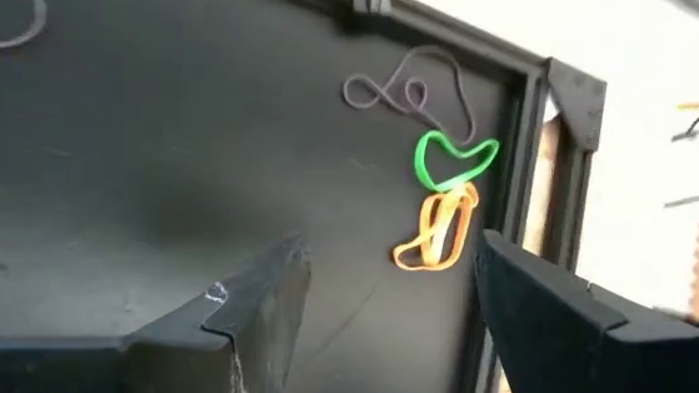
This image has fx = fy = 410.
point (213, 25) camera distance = 240 mm.
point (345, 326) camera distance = 263 mm.
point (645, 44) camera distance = 341 mm.
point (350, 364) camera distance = 264 mm.
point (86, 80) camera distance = 220 mm.
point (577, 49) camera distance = 316 mm.
